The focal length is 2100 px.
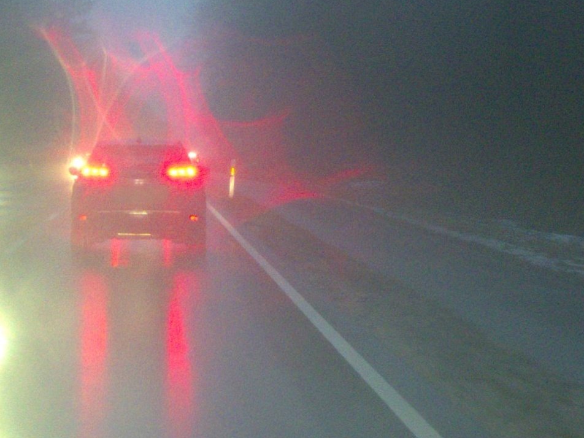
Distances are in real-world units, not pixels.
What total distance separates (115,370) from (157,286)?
1160mm

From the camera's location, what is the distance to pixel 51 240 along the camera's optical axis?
84.9 feet

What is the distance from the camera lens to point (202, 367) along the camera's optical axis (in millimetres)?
26026

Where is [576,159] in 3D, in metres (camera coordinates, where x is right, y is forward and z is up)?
(6.20, 46.26, 1.30)

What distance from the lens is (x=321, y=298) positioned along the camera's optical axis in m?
20.4

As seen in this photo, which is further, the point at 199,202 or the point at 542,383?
the point at 199,202

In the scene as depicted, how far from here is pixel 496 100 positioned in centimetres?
6032

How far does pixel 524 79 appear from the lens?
6019 cm

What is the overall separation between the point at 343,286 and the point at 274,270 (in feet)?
12.2

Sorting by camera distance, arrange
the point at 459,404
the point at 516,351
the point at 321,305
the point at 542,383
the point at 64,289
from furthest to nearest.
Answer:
the point at 64,289
the point at 321,305
the point at 516,351
the point at 542,383
the point at 459,404

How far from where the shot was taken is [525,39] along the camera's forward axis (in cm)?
6140

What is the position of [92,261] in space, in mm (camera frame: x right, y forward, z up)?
(-2464, 25964, -517)

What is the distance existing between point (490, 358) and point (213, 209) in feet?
35.6

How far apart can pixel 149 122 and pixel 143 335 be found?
2.61 m

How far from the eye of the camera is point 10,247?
2581cm

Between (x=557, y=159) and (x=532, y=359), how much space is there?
1197 inches

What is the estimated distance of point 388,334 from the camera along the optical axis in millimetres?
17428

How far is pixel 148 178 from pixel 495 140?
115 ft

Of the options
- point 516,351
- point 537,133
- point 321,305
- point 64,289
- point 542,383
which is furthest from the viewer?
point 537,133

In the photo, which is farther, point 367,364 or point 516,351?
point 516,351

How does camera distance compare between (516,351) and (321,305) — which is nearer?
(516,351)

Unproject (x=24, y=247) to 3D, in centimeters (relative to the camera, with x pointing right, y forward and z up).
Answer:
(-331, 2586, -35)

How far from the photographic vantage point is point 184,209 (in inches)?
1022
